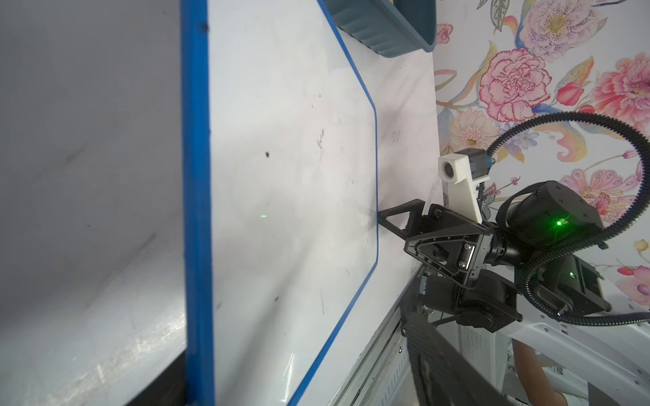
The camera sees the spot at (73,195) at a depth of 0.110 meters.
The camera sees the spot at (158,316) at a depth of 0.137 meters.
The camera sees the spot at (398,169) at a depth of 0.398 meters.
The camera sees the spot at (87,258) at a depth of 0.114 meters.
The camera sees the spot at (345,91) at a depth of 0.264 meters.
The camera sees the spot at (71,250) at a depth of 0.110 meters.
